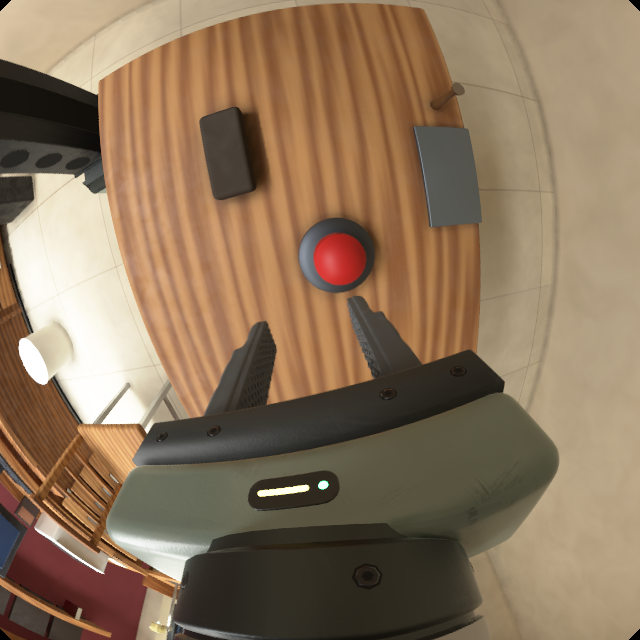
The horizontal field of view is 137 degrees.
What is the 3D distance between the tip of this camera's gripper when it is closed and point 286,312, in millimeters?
230

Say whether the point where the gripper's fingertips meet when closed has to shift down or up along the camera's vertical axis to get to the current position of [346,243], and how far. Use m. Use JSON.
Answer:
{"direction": "up", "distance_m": 0.098}

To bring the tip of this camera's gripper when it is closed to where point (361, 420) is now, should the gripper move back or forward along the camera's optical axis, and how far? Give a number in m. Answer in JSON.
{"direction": "back", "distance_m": 0.125}

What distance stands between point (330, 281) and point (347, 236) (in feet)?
0.205

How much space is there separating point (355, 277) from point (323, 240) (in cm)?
6.4

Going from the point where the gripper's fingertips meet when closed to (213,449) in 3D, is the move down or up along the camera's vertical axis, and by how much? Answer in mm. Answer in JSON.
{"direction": "down", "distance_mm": 31}

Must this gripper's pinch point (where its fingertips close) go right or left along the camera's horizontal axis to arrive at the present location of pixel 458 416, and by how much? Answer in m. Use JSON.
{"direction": "right", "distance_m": 0.037}

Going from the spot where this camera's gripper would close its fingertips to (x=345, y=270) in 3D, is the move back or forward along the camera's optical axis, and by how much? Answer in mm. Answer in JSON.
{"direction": "forward", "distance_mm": 142}

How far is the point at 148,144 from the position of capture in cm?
29.2

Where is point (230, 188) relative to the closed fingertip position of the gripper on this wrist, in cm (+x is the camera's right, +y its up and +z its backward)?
(-11.1, 17.6, -12.3)

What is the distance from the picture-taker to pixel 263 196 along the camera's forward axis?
34.3 centimetres

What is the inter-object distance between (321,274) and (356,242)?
0.201 feet

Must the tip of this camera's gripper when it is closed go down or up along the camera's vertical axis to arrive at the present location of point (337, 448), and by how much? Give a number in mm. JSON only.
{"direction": "down", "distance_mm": 25}

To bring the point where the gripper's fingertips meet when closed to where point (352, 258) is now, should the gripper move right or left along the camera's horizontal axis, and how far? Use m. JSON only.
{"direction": "right", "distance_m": 0.047}

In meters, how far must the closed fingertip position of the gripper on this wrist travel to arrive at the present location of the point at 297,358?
0.265

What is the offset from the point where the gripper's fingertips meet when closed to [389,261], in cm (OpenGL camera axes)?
(11.2, 9.2, -20.4)

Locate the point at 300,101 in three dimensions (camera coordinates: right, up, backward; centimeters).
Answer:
(-2.8, 31.0, -29.1)

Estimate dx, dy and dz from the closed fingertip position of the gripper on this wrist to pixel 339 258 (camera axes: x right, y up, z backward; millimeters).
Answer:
(30, 79, -136)

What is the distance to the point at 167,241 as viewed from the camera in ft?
1.164

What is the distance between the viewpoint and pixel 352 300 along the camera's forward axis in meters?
0.173
